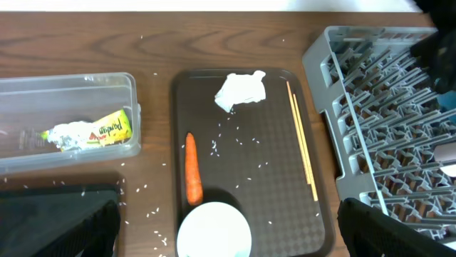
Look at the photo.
Which side of the carrot is its far side from the gripper, right or left, as the camera sees it?
Left.
If the gripper pushed the carrot sideways away from itself, which way would the carrot slide, left or right, from the camera's view?
Left.
